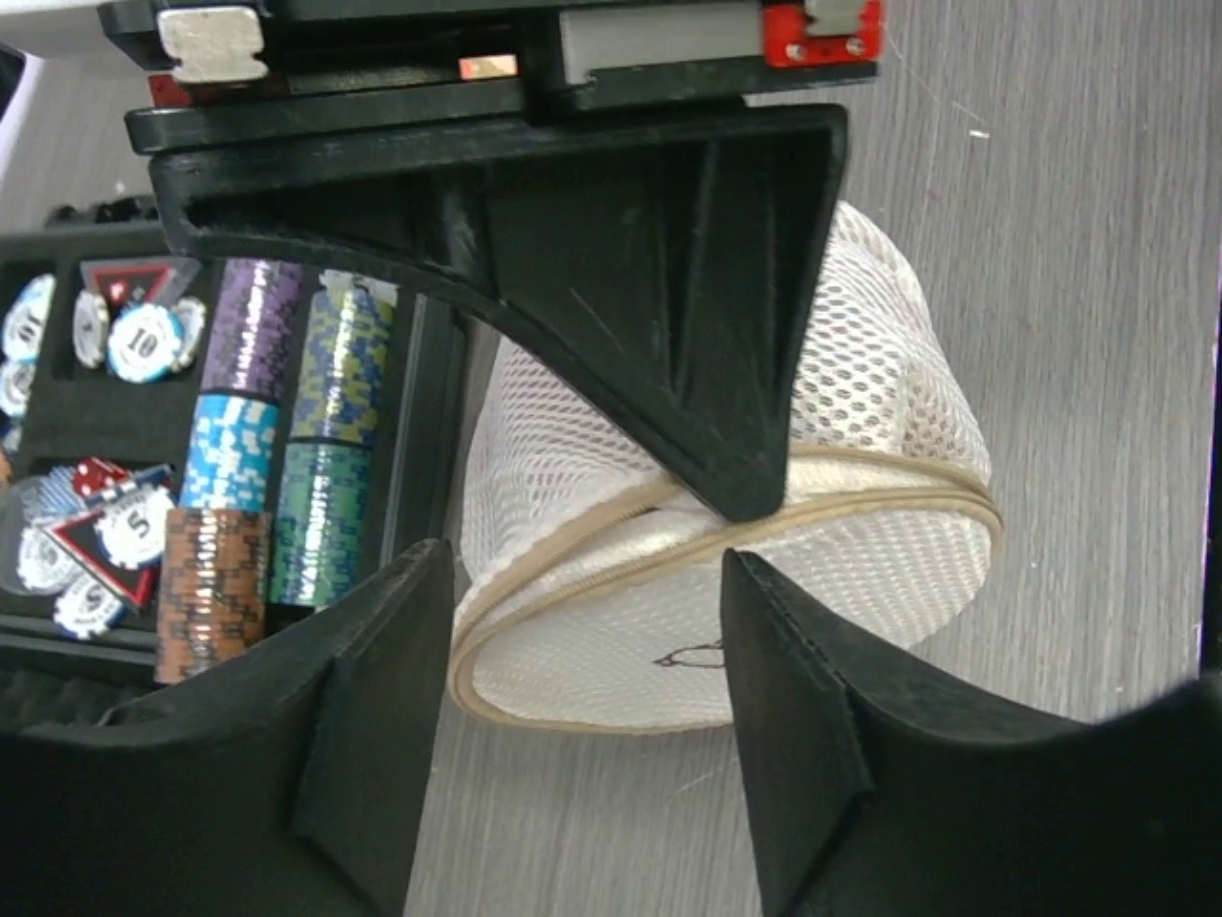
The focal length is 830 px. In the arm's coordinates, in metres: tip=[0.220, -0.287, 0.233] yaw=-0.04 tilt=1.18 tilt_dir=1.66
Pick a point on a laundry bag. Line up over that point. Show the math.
Laundry bag: pixel (589, 612)
Spot straight below the gripper: (626, 583)
Offset right in the image ≈ -0.013 m
Offset up in the image ≈ -0.004 m
Image right, in the arm's axes = (cos(yaw), sin(yaw)) = (cos(-0.04), sin(-0.04)) = (0.999, -0.040)
Image up, in the arm's axes = (-sin(yaw), cos(yaw)) = (0.040, 0.999)
Move = offset right * image right + offset up * image up = -0.013 * (0.999, -0.040) + (-0.004) * (0.040, 0.999) = (-0.013, -0.003) m
Goal = tip + move = (0.220, -0.287) + (-0.013, -0.003) = (0.207, -0.290) m
Distance to move = sqrt((-0.013)^2 + (-0.003)^2) = 0.013 m
Already lined up (within 0.02 m)? 0.013 < 0.02, so yes
